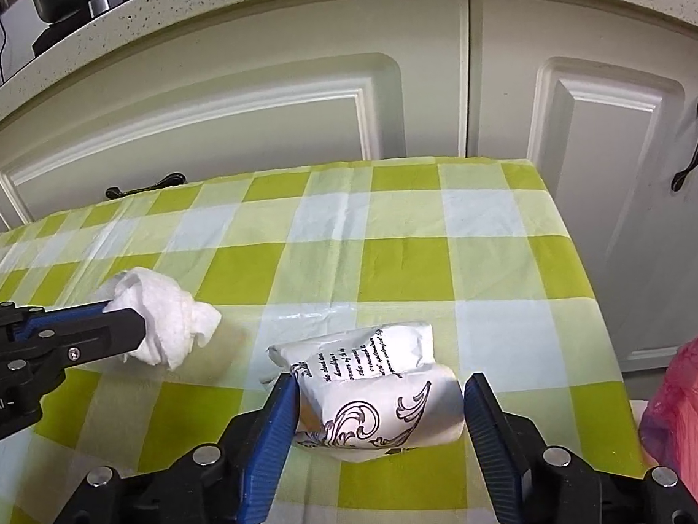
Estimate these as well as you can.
If image x increased to the left instead, would the x of the white wrapper seen at <374, 387> minus the x of the white tissue seen at <176, 320> be negative or positive?
Answer:
Negative
Would the right arm have the shorter reach to the white tissue seen at <176, 320>, if arms stood at the photo's left and right edges?
Answer:
No
